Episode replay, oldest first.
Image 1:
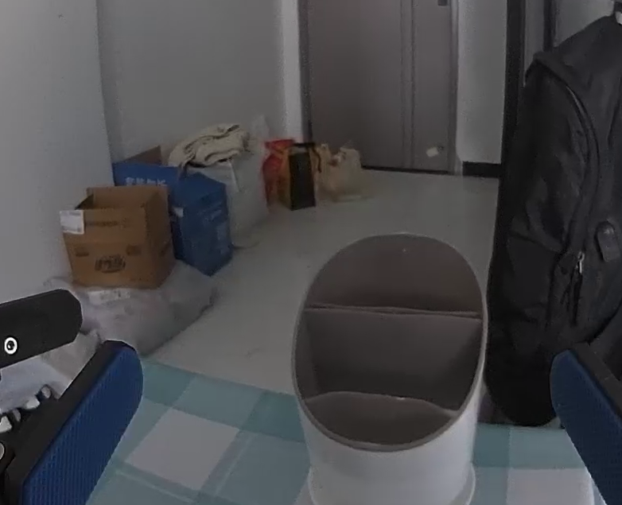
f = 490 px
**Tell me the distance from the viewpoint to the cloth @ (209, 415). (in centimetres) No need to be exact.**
40

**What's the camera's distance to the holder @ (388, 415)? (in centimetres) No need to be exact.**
26

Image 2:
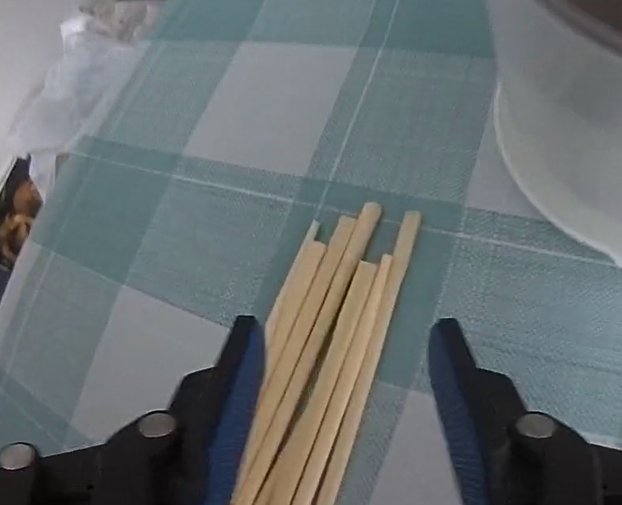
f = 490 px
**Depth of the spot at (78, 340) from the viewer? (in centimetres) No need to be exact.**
21

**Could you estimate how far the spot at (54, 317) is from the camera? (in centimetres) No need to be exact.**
22

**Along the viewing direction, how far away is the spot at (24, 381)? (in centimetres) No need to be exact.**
22

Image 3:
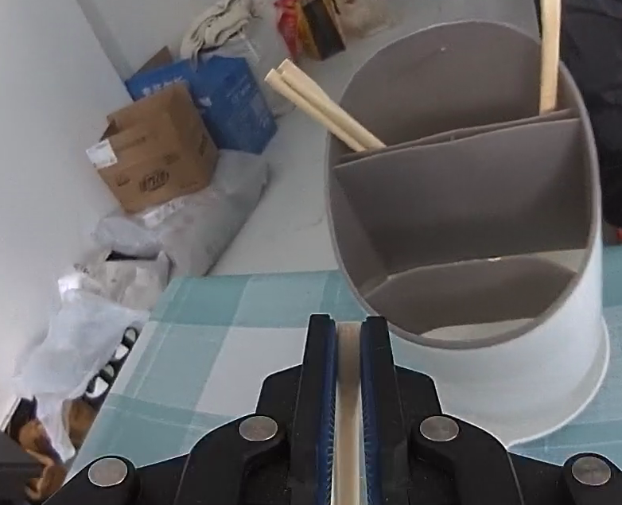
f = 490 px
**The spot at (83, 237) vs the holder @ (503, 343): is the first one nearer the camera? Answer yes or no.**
no

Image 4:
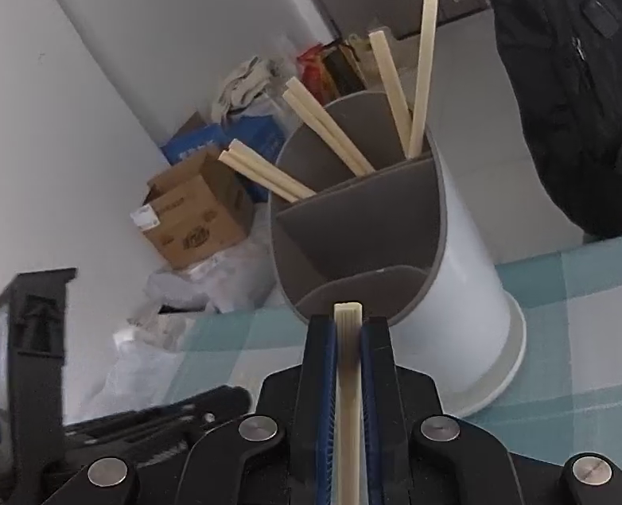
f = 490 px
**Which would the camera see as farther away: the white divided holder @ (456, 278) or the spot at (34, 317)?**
white divided holder @ (456, 278)

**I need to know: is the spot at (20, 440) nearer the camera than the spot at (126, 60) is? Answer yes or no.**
yes

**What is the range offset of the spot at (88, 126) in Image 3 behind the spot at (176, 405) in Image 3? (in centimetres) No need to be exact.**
86

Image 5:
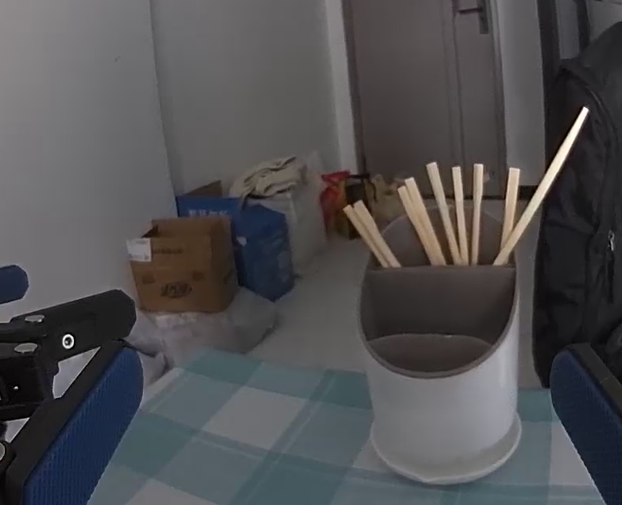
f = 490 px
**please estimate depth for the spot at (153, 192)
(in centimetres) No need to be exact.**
146

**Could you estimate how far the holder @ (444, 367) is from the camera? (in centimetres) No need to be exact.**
30

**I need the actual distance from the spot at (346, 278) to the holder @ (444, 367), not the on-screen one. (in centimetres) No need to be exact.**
144

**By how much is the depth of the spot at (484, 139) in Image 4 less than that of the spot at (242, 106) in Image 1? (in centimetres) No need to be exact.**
90

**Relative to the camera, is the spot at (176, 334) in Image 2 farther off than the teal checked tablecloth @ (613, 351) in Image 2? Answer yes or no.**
yes

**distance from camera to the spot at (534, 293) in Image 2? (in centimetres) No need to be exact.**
15

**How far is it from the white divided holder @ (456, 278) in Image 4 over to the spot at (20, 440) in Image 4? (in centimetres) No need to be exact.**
20

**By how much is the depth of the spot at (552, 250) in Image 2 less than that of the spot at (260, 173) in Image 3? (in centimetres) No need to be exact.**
112

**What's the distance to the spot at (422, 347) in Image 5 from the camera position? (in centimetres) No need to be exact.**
31

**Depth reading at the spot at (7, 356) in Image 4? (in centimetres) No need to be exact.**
16

